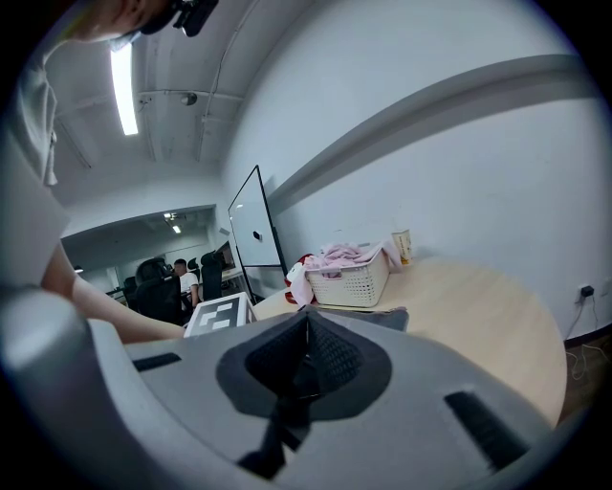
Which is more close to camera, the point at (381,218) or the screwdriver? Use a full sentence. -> I don't see any screwdriver in this image.
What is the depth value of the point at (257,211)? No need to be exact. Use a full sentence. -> Judging by eye, the point at (257,211) is 125cm from the camera.
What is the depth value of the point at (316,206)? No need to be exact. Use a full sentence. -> From the viewpoint of this photo, the point at (316,206) is 109cm away.
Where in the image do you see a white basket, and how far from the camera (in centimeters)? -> (354,282), 40cm
